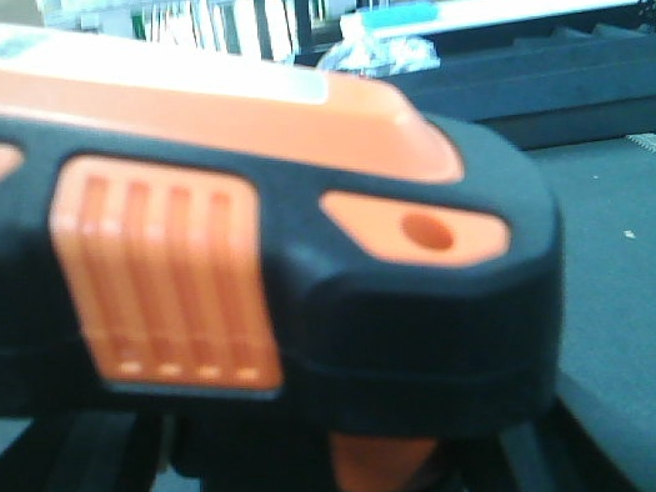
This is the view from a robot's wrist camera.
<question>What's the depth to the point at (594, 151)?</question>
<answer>66.4 centimeters</answer>
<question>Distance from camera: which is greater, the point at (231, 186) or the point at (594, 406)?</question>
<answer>The point at (594, 406)</answer>
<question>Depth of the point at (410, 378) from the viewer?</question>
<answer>6.3 centimeters</answer>
